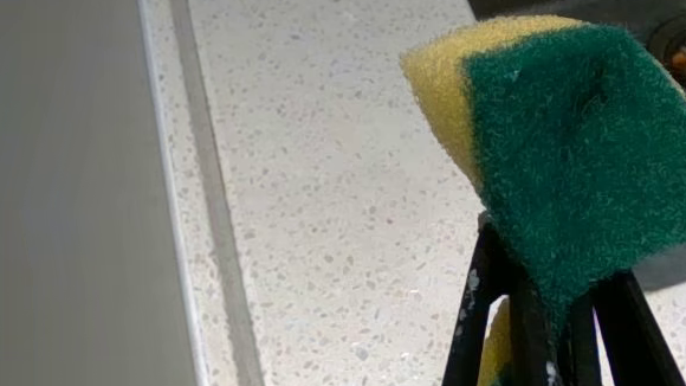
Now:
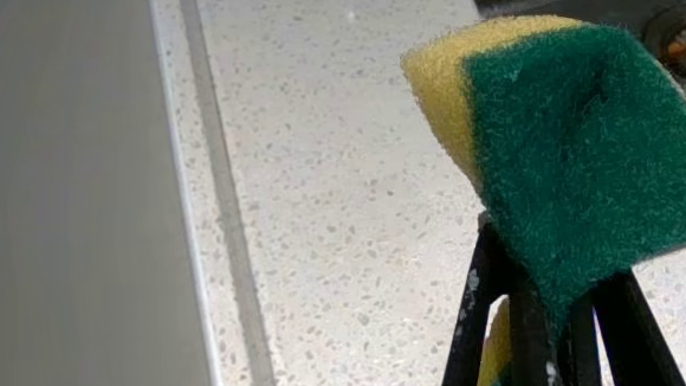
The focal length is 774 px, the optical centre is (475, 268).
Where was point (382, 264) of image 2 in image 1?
[381, 295]
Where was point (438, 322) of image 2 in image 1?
[439, 356]
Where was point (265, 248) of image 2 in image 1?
[261, 277]
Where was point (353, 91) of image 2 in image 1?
[351, 113]
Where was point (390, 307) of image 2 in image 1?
[390, 340]
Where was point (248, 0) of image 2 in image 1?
[245, 18]
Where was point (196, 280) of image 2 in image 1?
[189, 316]
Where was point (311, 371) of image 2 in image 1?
out of view
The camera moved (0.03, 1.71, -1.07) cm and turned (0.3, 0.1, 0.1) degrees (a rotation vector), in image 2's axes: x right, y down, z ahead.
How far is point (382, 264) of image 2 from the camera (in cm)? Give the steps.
Match in image 1: (381, 295)
Lens distortion: small
With the camera's turn undone = (381, 295) rotated by (-0.3, -0.1, -0.1) degrees = (380, 299)
Disparity in y = 299 − 264 = 35 px
Pixels from centre = 299 − 268 = 31 px
Depth = (focal length × move down − pixels from centre × move ahead) / disparity = (774 × 1.71 − 31 × (-1.07)) / 35 = (1323.54 − (-33.17)) / 35 = 1356.71 / 35 = 38.8 cm
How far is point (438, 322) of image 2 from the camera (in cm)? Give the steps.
Match in image 1: (439, 356)
Lens distortion: small
With the camera's turn undone = (439, 356) rotated by (-0.3, -0.1, -0.1) degrees = (438, 360)
Disparity in y = 360 − 322 = 38 px
Pixels from centre = 360 − 268 = 92 px
Depth = (focal length × move down − pixels from centre × move ahead) / disparity = (774 × 1.71 − 92 × (-1.07)) / 38 = (1323.54 − (-98.44)) / 38 = 1421.98 / 38 = 37.4 cm
